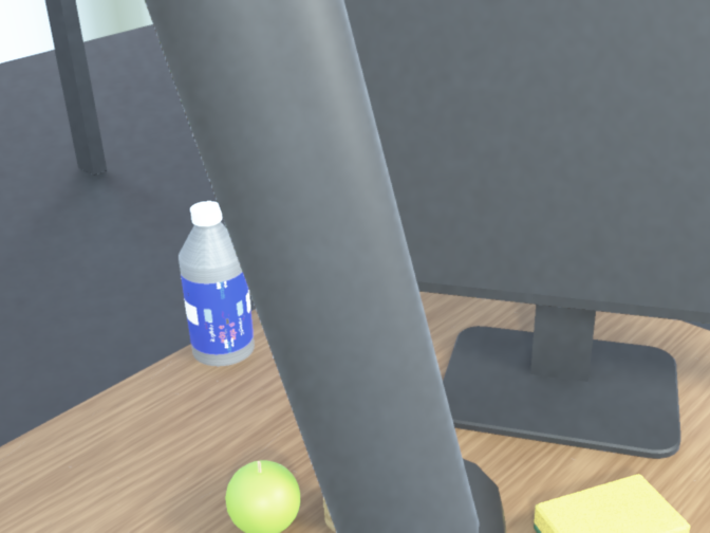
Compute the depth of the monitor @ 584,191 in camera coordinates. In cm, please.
Depth: 76.1 cm.
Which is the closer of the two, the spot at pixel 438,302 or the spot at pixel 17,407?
The closer one is the spot at pixel 438,302.
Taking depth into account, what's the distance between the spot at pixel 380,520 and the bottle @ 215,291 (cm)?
Roughly 54.2 cm.
